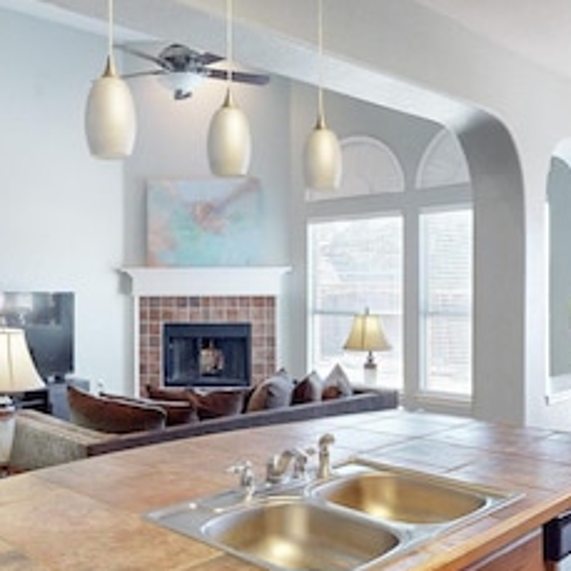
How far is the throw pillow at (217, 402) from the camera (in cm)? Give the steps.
Edge pixels: (192, 400), (249, 393)
Physical size: about 28.4 cm
Size in the image = sqrt((249 - 192)^2 + (400 - 393)^2) = 57 px
Focal length: about 720 px
Distance from the camera = focal length * physical size / size in the image = 720 * 28.4 / 57 = 358.7 cm
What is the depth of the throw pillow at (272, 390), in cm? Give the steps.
Edge pixels: (246, 410), (293, 381)
Physical size: about 28.8 cm
Size in the image = sqrt((293 - 246)^2 + (410 - 381)^2) = 55 px
Distance from the camera = focal length * physical size / size in the image = 720 * 28.8 / 55 = 377.0 cm
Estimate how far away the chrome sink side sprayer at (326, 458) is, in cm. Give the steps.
Edge pixels: (327, 432), (321, 479)
Physical size: about 12.3 cm
Size in the image = sqrt((327 - 321)^2 + (479 - 432)^2) = 47 px
Distance from the camera = focal length * physical size / size in the image = 720 * 12.3 / 47 = 188.4 cm
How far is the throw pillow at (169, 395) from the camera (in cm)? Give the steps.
Edge pixels: (142, 390), (190, 396)
Physical size: about 25.5 cm
Size in the image = sqrt((190 - 142)^2 + (396 - 390)^2) = 48 px
Distance from the camera = focal length * physical size / size in the image = 720 * 25.5 / 48 = 382.5 cm
